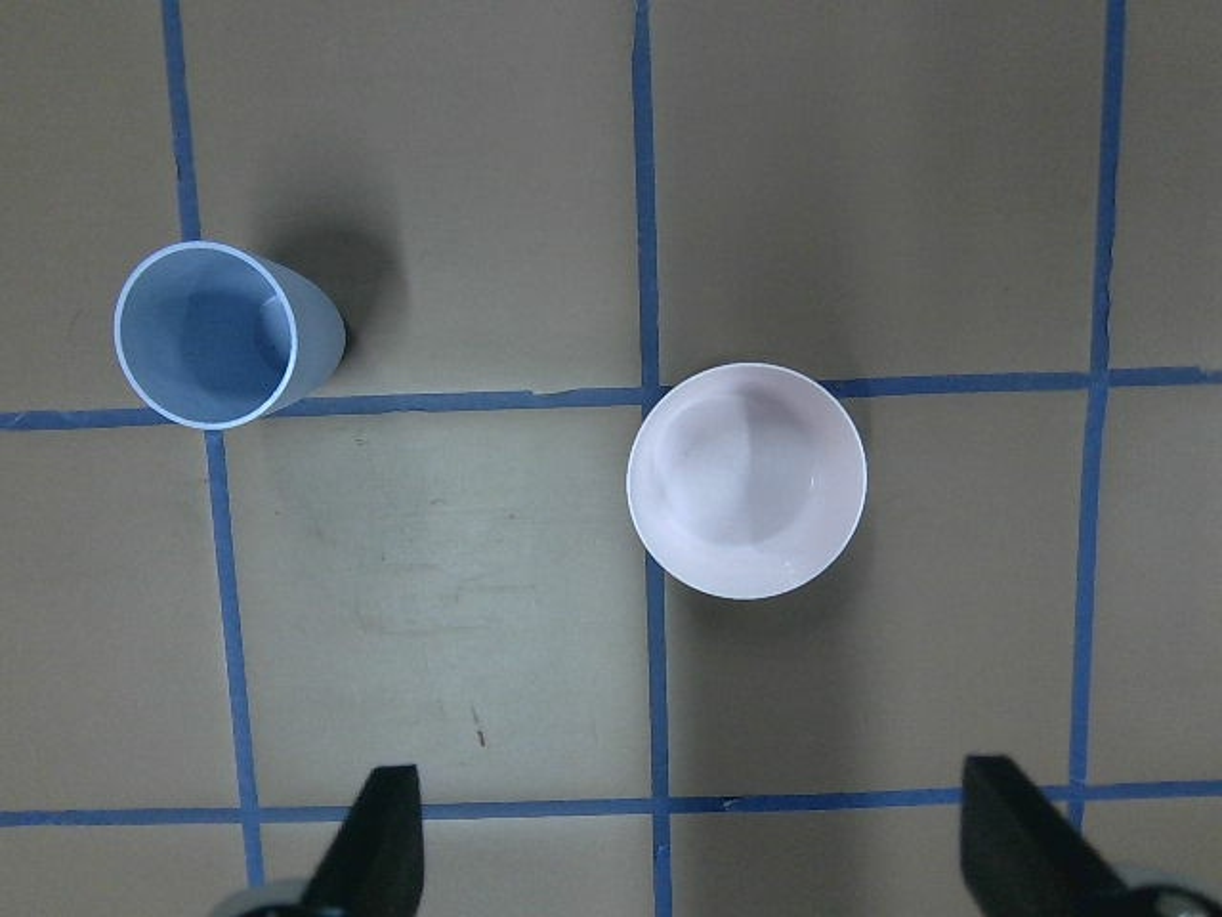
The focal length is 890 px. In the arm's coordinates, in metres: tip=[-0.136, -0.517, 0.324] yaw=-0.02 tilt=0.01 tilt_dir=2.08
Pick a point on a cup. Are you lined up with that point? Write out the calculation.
Cup: at (226, 335)
Spot straight below the gripper: (647, 510)
Offset right in the image ≈ -0.214 m
Offset up in the image ≈ 0.097 m
Image right, in the arm's axes = (cos(yaw), sin(yaw)) = (cos(-0.02), sin(-0.02)) = (1.000, -0.020)
Image up, in the arm's axes = (-sin(yaw), cos(yaw)) = (0.020, 1.000)
Move = offset right × image right + offset up × image up = -0.214 × (1.000, -0.020) + 0.097 × (0.020, 1.000) = (-0.212, 0.101) m
New position = tip + move = (-0.136, -0.517) + (-0.212, 0.101) = (-0.348, -0.416) m
Distance to move = √((-0.212)² + 0.101²) = 0.235 m
Lined up (within 0.02 m)? 0.235 ≥ 0.02, so no
